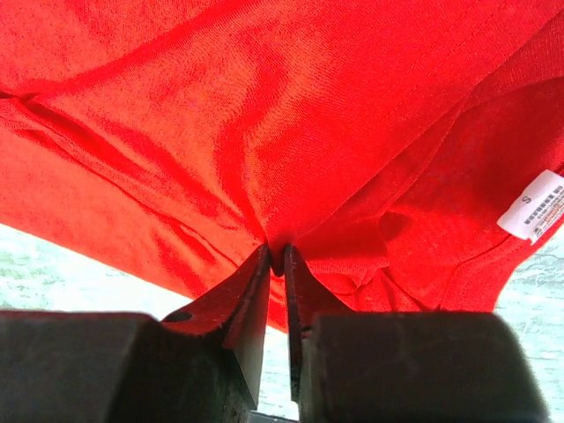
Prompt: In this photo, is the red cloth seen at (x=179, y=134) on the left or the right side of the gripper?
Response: left

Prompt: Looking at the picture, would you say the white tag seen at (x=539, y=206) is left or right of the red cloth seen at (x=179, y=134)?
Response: right

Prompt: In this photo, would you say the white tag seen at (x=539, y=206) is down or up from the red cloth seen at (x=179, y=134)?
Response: down

